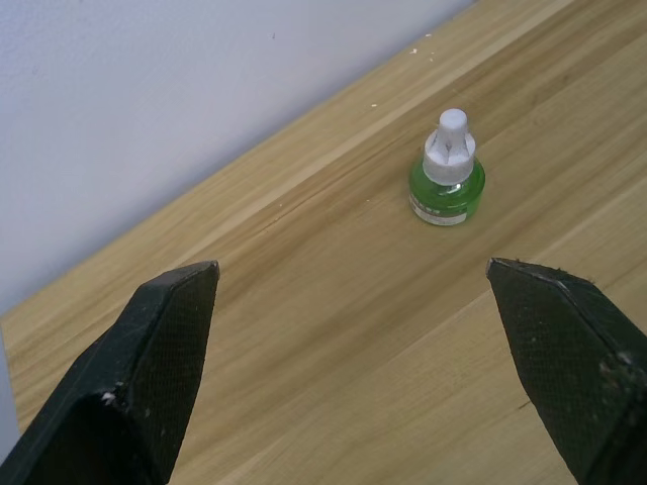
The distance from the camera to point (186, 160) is 36.5 cm.
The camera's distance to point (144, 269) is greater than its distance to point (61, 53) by 6.9 cm.
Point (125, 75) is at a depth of 28.1 cm.
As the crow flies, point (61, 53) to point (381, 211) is 22.9 cm.
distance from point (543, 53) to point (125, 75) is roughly 31.1 cm
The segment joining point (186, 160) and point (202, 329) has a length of 30.6 cm.
